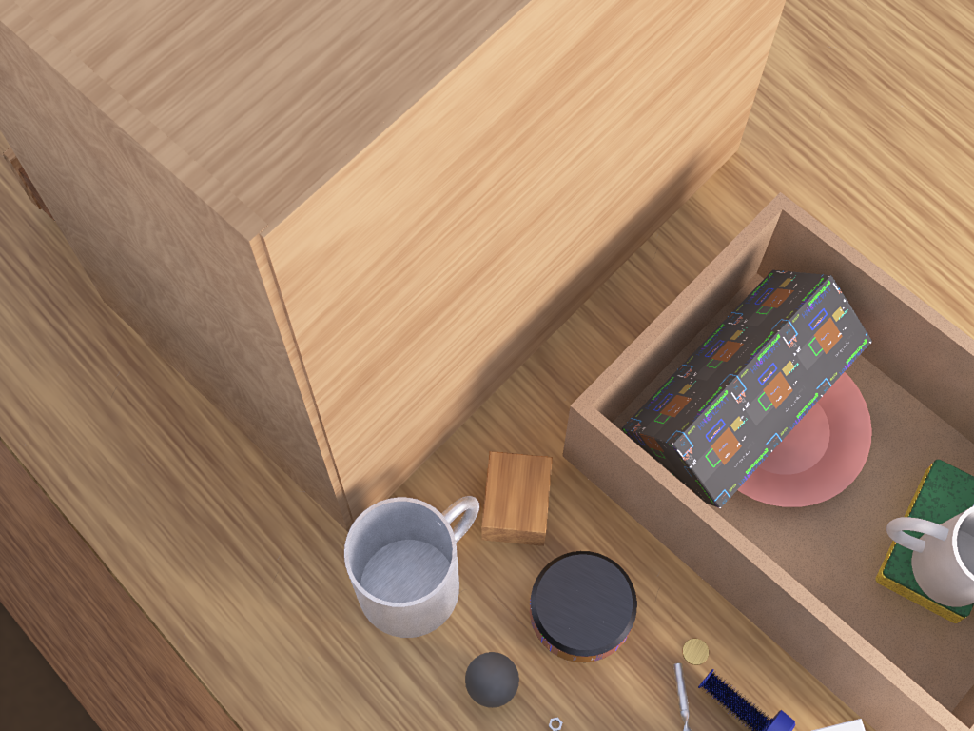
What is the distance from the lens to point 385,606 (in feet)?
3.322

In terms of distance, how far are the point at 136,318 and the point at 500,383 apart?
31.4cm

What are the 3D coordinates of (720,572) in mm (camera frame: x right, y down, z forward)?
(185, 164, 1084)

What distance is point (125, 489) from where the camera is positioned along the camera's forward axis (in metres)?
1.160

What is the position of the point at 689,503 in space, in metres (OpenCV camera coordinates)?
(0.152, 0.104, 1.030)

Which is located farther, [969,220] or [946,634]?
[969,220]

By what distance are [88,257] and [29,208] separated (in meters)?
0.204

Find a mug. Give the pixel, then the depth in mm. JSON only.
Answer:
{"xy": [941, 556], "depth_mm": 1037}

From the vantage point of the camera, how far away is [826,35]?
1338 mm

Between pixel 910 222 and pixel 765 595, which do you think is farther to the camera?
pixel 910 222

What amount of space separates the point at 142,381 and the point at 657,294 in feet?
1.518

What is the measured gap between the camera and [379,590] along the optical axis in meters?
1.122

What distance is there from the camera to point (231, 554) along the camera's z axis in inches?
44.80

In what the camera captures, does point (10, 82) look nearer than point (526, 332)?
Yes

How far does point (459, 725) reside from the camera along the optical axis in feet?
3.558

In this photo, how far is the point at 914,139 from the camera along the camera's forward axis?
1.293 m

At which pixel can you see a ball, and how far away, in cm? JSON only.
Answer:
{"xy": [492, 680], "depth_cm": 105.6}

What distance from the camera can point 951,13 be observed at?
134.8cm

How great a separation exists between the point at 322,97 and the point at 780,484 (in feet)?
1.984
